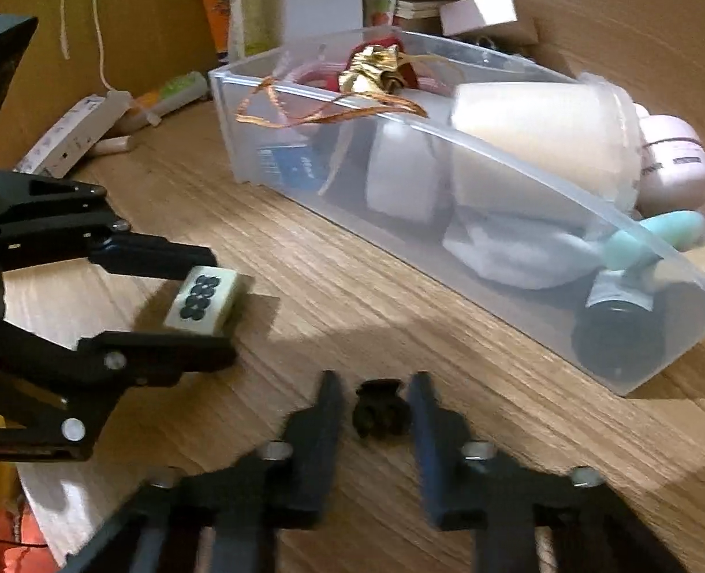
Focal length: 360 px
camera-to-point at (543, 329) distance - 0.13 m
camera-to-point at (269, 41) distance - 0.32 m
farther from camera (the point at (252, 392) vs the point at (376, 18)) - The point at (376, 18)
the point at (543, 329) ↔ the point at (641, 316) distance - 0.05 m
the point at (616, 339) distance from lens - 0.11 m
